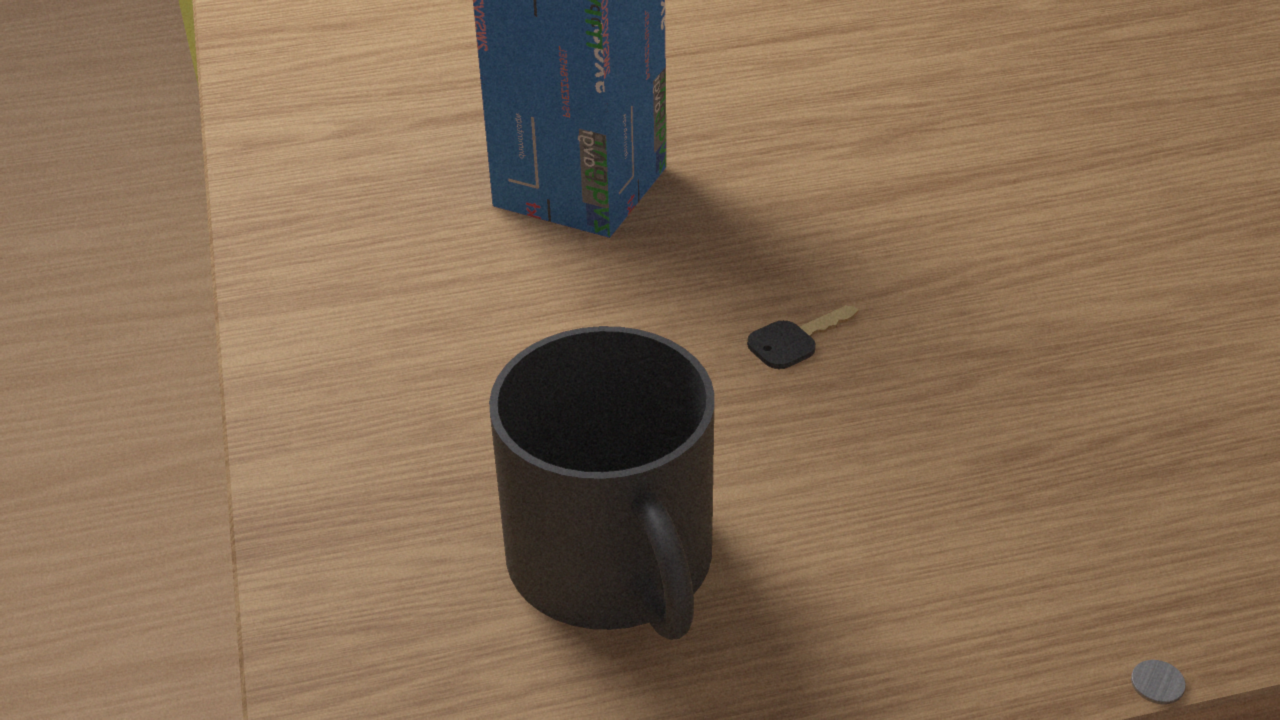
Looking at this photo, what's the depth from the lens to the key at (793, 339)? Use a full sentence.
The camera is separated from the key at (793, 339) by 0.722 m.

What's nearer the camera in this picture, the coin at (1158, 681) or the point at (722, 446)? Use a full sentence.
Out of the coin at (1158, 681) and the point at (722, 446), closest to the camera is the coin at (1158, 681).

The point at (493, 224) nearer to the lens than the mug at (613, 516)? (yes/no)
no

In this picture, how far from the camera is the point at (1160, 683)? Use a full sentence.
Along the camera's viewing axis, the point at (1160, 683) is 0.577 m out.

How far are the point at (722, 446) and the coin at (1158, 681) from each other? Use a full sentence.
The coin at (1158, 681) lies at a distance from the point at (722, 446) of about 0.197 m.

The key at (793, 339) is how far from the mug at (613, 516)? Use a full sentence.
The key at (793, 339) lies at a distance from the mug at (613, 516) of about 0.189 m.

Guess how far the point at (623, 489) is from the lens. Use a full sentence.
Relative to the camera, the point at (623, 489) sits at a depth of 0.555 m.

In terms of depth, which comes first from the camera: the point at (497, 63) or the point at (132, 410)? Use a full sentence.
Between the point at (497, 63) and the point at (132, 410), the one that comes first in depth is the point at (497, 63).

